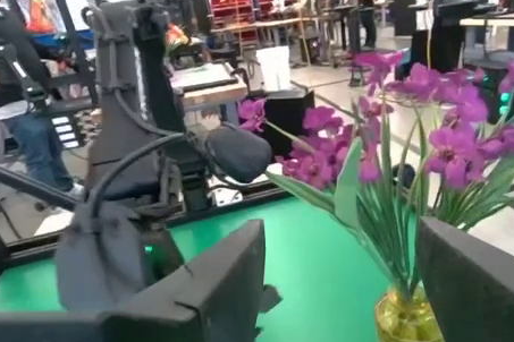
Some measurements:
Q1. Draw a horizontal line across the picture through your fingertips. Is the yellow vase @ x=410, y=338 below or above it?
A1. below

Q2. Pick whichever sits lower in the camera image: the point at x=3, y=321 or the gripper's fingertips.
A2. the point at x=3, y=321

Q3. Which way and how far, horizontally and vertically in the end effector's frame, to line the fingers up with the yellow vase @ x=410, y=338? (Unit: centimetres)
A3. right by 9.0 centimetres, down by 20.3 centimetres

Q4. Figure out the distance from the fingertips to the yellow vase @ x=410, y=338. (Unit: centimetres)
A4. 27.8 centimetres

